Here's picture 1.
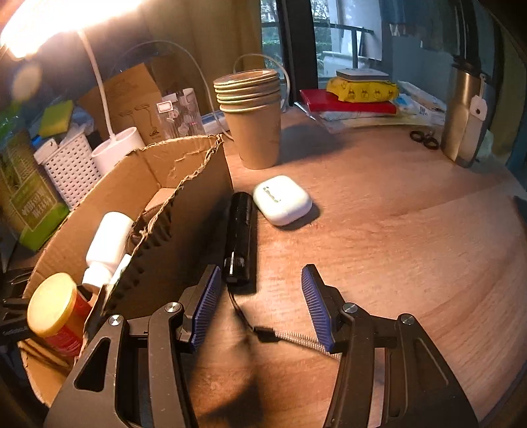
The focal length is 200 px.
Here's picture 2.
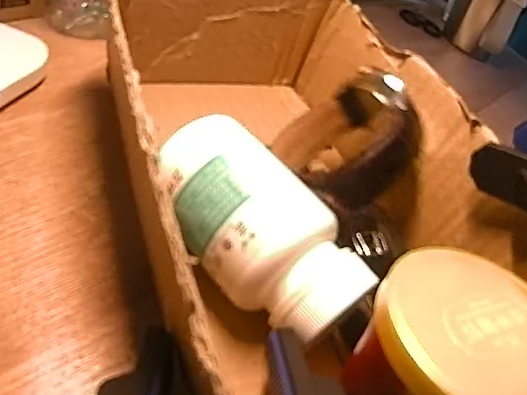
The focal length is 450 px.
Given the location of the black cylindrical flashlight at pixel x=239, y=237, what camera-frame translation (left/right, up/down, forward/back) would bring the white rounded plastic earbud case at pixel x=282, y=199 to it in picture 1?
left by 35 millimeters / down by 31 millimeters / back by 15 millimeters

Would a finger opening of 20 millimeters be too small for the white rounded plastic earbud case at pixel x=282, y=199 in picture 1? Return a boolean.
true

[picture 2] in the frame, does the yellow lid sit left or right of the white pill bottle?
right

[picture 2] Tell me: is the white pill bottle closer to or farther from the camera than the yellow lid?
farther

